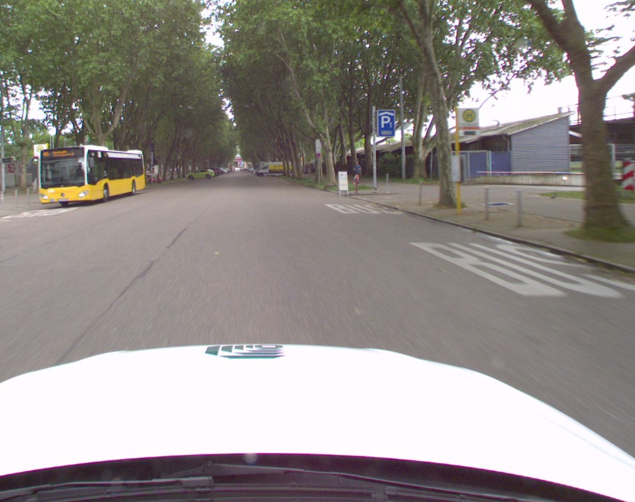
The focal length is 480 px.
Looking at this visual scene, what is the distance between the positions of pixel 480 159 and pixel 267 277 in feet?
112

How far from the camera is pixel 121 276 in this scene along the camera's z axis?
6.61 m

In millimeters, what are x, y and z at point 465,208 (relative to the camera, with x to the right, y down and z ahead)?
(4852, -1495, 17185)

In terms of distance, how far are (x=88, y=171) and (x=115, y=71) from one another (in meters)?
12.4

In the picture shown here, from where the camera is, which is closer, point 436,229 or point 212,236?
point 212,236

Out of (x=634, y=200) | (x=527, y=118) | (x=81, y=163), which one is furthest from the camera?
(x=527, y=118)

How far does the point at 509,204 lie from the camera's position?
18.8 metres

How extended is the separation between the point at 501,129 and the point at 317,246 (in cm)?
3619

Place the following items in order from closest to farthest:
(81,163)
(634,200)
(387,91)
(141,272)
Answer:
(141,272) → (634,200) → (81,163) → (387,91)

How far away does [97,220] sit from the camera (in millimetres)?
14615

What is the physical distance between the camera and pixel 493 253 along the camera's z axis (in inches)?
366

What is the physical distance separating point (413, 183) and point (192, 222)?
88.0ft

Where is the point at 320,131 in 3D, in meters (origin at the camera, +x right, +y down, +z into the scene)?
(0.15, -9.33, 37.55)

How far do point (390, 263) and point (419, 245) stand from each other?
7.35 ft

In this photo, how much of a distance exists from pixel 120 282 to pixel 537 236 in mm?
8636

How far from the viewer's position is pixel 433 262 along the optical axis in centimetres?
820

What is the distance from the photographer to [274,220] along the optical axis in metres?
13.8

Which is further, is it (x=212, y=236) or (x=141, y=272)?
(x=212, y=236)

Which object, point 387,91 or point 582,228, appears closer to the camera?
point 582,228

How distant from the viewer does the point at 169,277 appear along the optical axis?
660cm

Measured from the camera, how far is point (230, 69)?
4110 cm

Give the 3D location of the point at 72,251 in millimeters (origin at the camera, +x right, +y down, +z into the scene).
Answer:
(-4686, 76, 8589)

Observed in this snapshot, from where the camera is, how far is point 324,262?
7.87m
